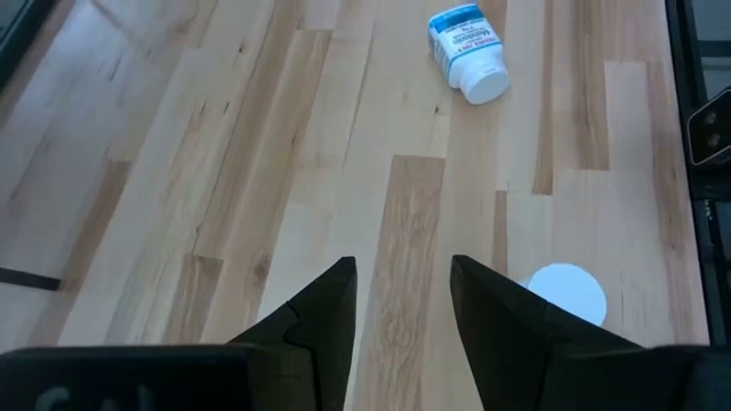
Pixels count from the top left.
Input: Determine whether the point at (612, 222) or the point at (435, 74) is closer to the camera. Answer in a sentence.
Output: The point at (612, 222) is nearer the lens.
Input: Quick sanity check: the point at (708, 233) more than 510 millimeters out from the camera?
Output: No
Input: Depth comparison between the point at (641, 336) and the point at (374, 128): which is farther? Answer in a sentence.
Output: The point at (374, 128) lies farther out.
